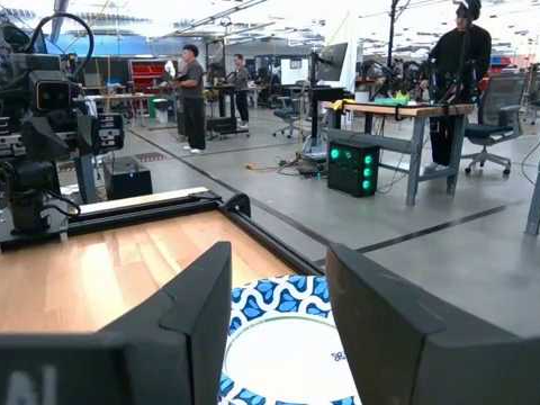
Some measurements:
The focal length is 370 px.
| remaining end effector advance to the blue-and-white patterned paper bowl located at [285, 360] | 17.3 centimeters |
| horizontal and vertical gripper correction for the blue-and-white patterned paper bowl | 2.5 centimeters right, then 20.7 centimeters down |
